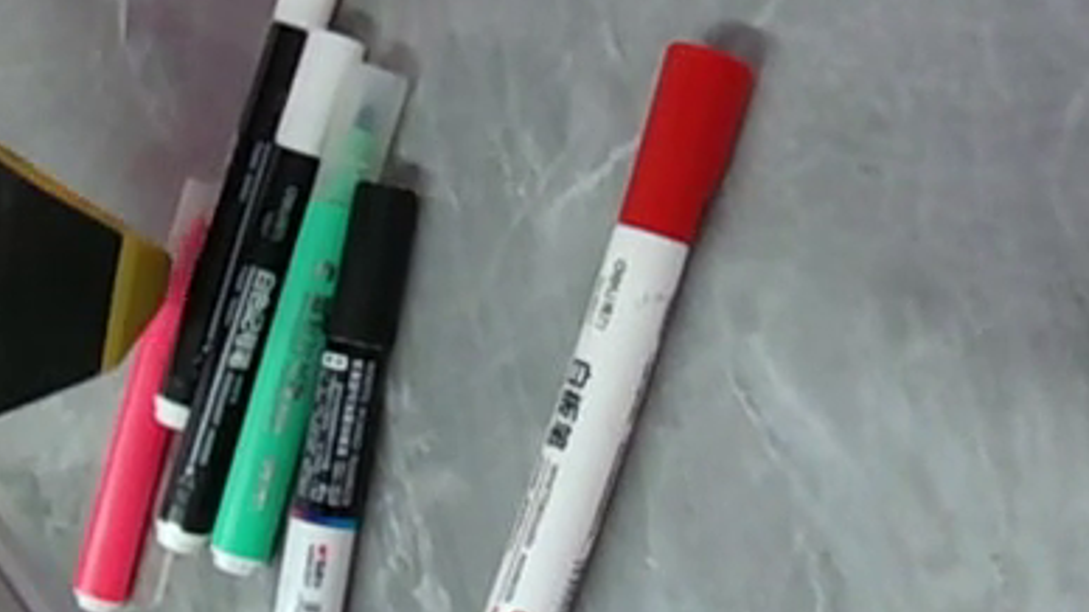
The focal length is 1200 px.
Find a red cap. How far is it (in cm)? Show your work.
Pixel: (691, 138)
Endpoints: (658, 233), (716, 49)
Apparent size = √((716 - 658)² + (233 - 49)²) = 193 px
Physical size ≈ 3.8 cm
Distance = focal length × physical size / apparent size = 1200 × 3.8 / 193 = 23.6 cm
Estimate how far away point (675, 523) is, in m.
0.227
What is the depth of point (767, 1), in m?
0.240
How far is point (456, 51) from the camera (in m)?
0.292
